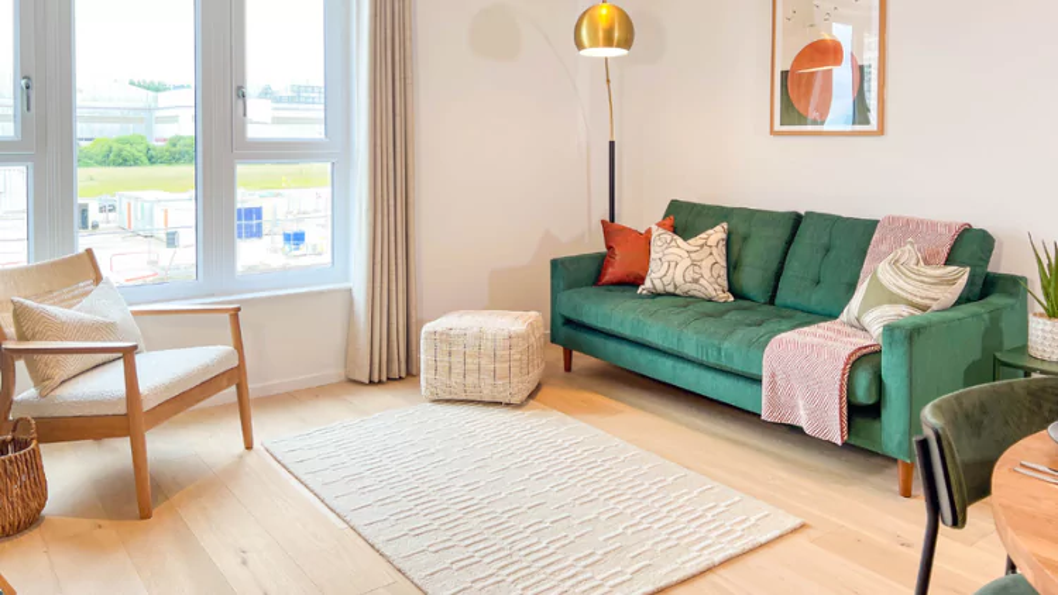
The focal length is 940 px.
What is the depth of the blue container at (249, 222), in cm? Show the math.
Edge pixels: (249, 206), (249, 239)
Real size ≈ 15.6 cm
Apparent size = 239 - 206 = 33 px
Depth = focal length × real size / apparent size = 940 × 15.6 / 33 = 444.4 cm
